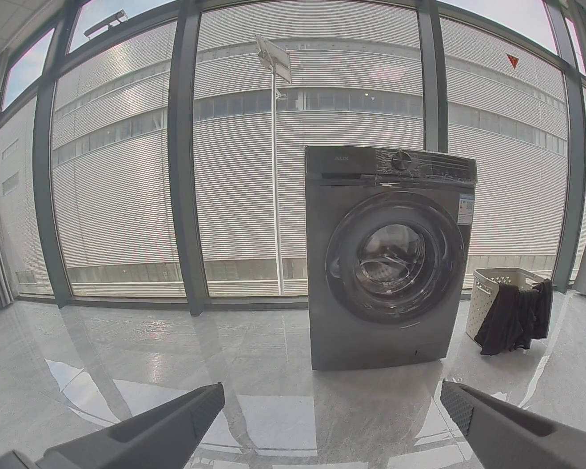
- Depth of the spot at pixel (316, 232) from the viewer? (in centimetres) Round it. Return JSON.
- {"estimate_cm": 71}
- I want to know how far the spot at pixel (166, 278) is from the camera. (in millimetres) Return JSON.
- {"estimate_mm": 1524}
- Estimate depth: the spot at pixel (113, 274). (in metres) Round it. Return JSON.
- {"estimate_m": 1.56}
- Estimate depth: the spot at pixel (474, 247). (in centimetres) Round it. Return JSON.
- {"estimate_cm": 131}
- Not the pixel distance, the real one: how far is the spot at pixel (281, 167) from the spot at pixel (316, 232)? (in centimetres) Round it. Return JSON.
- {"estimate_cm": 75}
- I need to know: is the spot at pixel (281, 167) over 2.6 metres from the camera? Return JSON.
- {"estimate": false}
